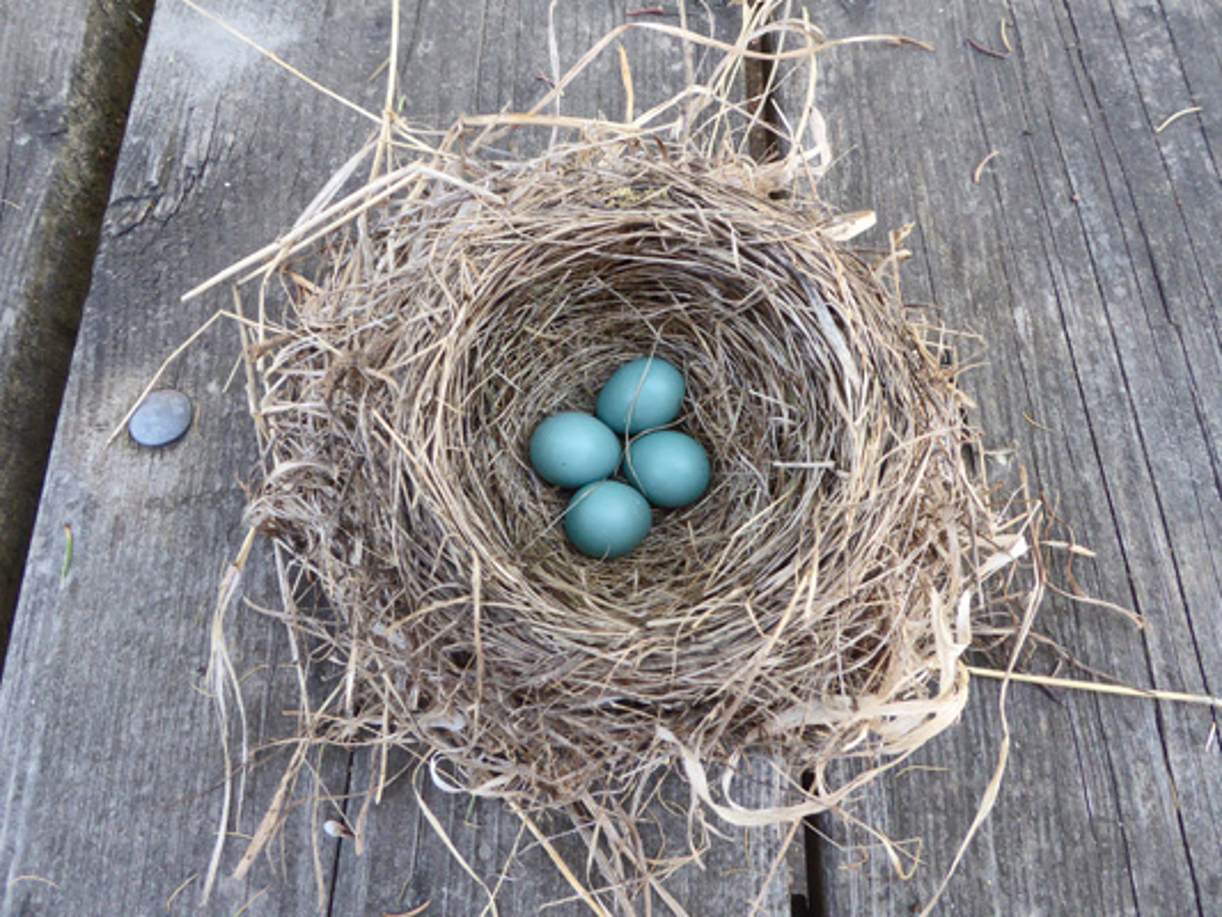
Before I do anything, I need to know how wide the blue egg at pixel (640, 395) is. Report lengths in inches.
Best guess: 0.9 inches.
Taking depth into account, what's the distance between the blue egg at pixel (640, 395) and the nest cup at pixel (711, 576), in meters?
Roughly 0.062 meters.
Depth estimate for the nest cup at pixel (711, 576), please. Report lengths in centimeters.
Around 26.8 centimeters.
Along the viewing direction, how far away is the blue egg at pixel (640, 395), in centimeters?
Looks like 30.9 centimeters.
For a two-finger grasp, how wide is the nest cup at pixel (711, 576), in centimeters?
I'd put it at 16.4 centimeters.
